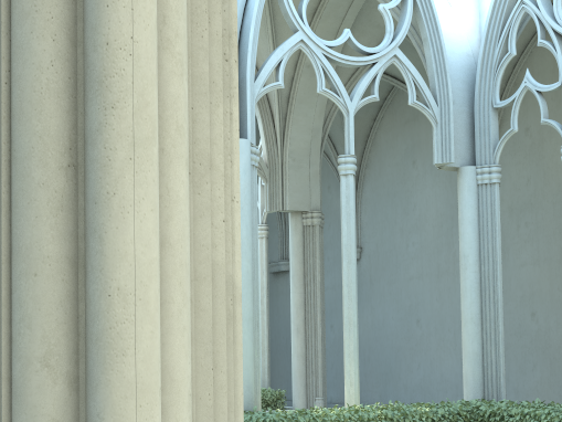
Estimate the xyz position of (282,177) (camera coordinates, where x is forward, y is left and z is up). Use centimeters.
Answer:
(1732, -2, 58)

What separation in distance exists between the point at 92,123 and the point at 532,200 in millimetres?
17611

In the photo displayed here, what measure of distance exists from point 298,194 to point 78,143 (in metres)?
15.6

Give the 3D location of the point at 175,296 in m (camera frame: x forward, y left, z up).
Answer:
(1.75, 0.19, -0.15)

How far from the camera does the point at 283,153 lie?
17.3 meters

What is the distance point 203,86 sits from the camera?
195 cm

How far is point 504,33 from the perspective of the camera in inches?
525

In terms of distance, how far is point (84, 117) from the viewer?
1690 mm

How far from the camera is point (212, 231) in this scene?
1.94 metres

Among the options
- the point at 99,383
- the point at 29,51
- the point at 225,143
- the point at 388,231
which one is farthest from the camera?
the point at 388,231

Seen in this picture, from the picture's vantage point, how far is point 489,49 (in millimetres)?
13509

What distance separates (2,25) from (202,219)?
504 millimetres

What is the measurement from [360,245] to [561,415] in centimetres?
1303

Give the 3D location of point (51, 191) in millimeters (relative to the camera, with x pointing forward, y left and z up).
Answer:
(1661, 389, 32)

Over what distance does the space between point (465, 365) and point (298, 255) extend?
4.87 meters

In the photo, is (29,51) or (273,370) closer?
(29,51)

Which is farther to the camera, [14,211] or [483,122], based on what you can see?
[483,122]

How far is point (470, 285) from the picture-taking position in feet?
43.3

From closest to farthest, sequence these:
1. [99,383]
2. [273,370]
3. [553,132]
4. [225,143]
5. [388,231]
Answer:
[99,383]
[225,143]
[553,132]
[388,231]
[273,370]

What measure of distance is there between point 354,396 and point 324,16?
281 inches

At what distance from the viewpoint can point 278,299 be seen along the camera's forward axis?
87.7 feet

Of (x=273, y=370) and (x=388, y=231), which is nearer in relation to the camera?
(x=388, y=231)

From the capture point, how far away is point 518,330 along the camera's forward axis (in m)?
18.6
